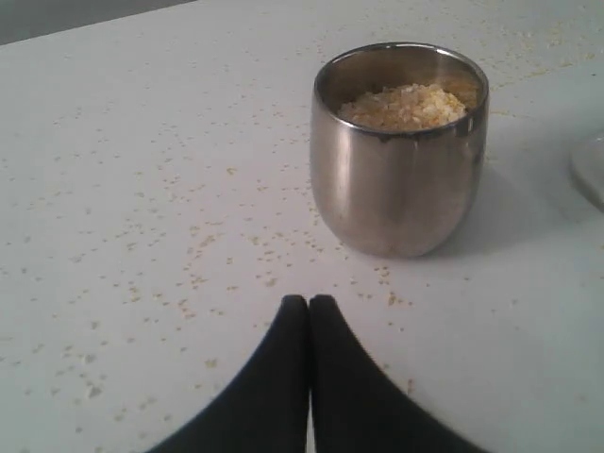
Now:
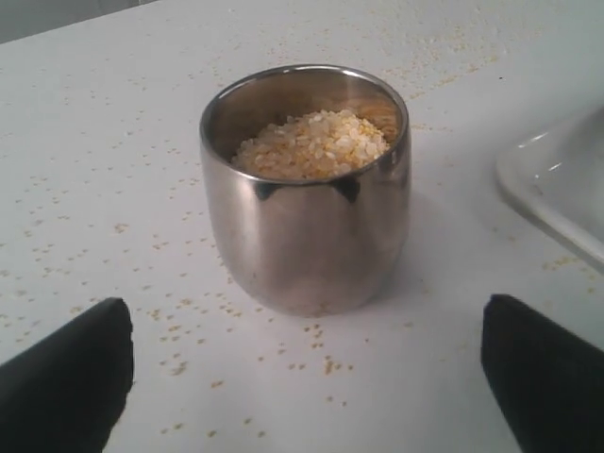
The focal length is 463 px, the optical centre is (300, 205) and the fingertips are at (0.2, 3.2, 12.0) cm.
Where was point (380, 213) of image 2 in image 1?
[453, 172]
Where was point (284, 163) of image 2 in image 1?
[376, 124]
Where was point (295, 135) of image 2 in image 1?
[388, 102]
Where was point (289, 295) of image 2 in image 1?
[366, 231]
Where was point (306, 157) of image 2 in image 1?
[395, 120]
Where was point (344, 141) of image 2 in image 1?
[430, 109]
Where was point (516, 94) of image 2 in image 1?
out of view
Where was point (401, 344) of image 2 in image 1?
[458, 293]
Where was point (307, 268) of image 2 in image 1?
[384, 209]
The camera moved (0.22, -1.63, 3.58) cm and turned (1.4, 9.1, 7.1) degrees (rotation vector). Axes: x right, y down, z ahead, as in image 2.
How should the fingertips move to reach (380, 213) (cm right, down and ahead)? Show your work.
Same point in image 1: (453, 172)
Lens distortion: small
Without the rotation = (453, 172) rotated by (-1.4, -9.1, -7.1) degrees = (371, 171)
Shift in y = 171 − 213 = -42 px
Pixels from centre = 171 − 205 = -34 px
Depth = (focal length × move down − pixels from centre × move ahead) ÷ shift = (463 × (-1.63) − (-34) × 3.58) ÷ (-42) = (-754.69 − (-121.72)) ÷ (-42) = -632.97 ÷ (-42) = 15.1 cm
Right of the camera = (x − centre x) × depth ÷ focal length = (380 − 300) × 15.1 ÷ 463 = 2.6 cm
Down from the camera = (y − centre y) × depth ÷ focal length = (213 − 205) × 15.1 ÷ 463 = 0.3 cm
From the fingertips = (right, down, depth) − fingertips = (2.6, 0.3, 15.1) − (0.2, 3.2, 12.0) = (2.4, -2.9, 3.1) cm
Would the fingertips close on that exact spot? no
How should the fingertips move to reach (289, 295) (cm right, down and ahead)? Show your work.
Same point in image 1: (366, 231)
Lens distortion: small
Without the rotation = (366, 231) rotated by (-1.4, -9.1, -7.1) degrees = (296, 238)
Shift in y = 238 − 295 = -57 px
Pixels from centre = 238 − 205 = 33 px
Depth = (focal length × move down − pixels from centre × move ahead) ÷ shift = (463 × (-1.63) − 33 × 3.58) ÷ (-57) = (-754.69 − 118.14) ÷ (-57) = -872.83 ÷ (-57) = 15.3 cm
Right of the camera = (x − centre x) × depth ÷ focal length = (289 − 300) × 15.3 ÷ 463 = -0.4 cm
Down from the camera = (y − centre y) × depth ÷ focal length = (295 − 205) × 15.3 ÷ 463 = 3.0 cm
From the fingertips = (right, down, depth) − fingertips = (-0.4, 3.0, 15.3) − (0.2, 3.2, 12.0) = (-0.6, -0.2, 3.3) cm
Would the fingertips close on that exact spot? no
